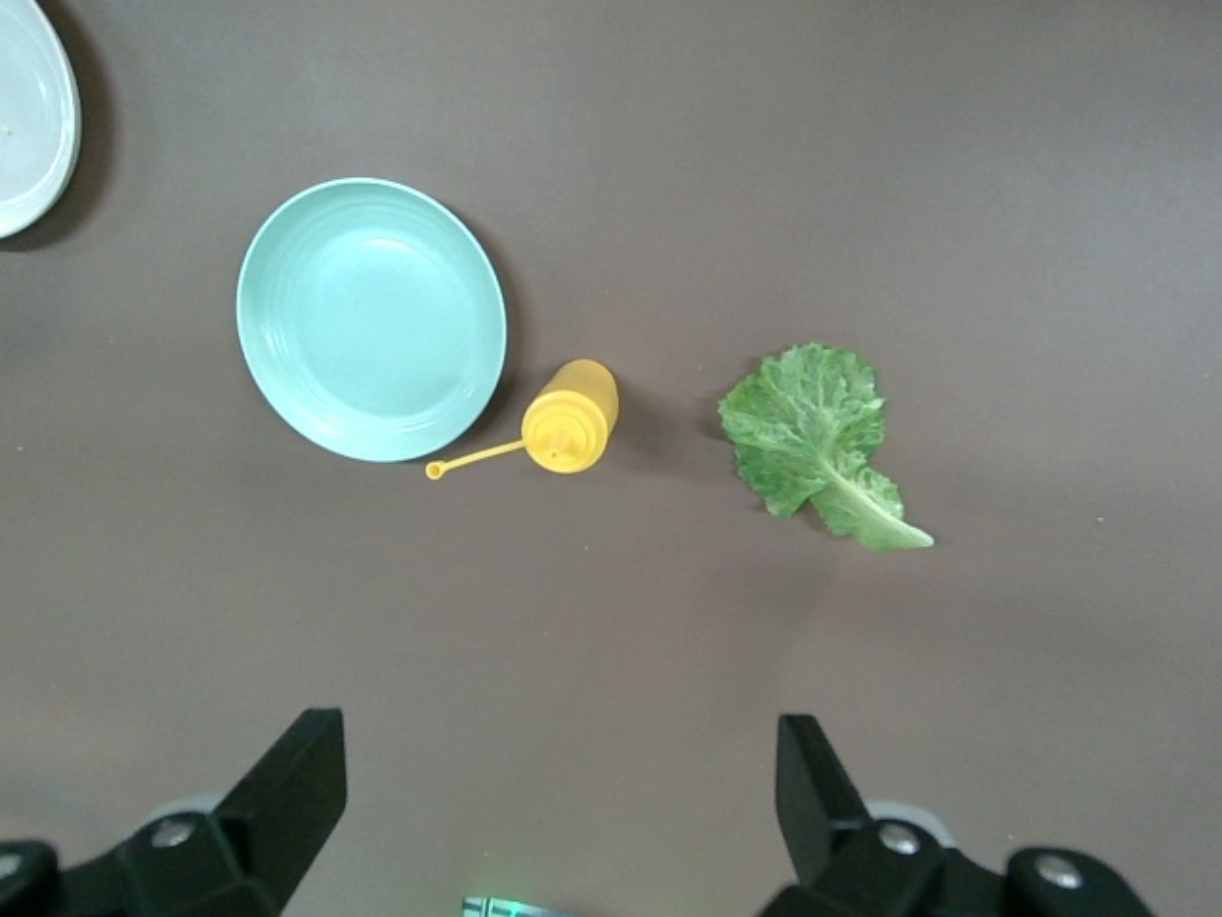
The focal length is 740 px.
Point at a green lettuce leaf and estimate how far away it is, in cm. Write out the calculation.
Pixel: (804, 428)
Edge pixels: (782, 353), (846, 535)
Size in pixels = √((846 − 782)² + (535 − 353)²) = 193 px
Physical size ≈ 14.0 cm
Distance from the camera = focal length × physical size / size in pixels = 740 × 14.0 / 193 = 53.7 cm
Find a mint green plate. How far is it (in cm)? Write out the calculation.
Pixel: (371, 306)
Edge pixels: (371, 180), (371, 459)
Size in pixels = 459 − 180 = 279 px
Physical size ≈ 19.7 cm
Distance from the camera = focal length × physical size / size in pixels = 740 × 19.7 / 279 = 52.3 cm
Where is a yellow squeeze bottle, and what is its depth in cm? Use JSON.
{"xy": [569, 419], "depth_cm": 40.3}
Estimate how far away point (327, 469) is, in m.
0.582
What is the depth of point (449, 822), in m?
0.657
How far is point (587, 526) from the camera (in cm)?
57.4
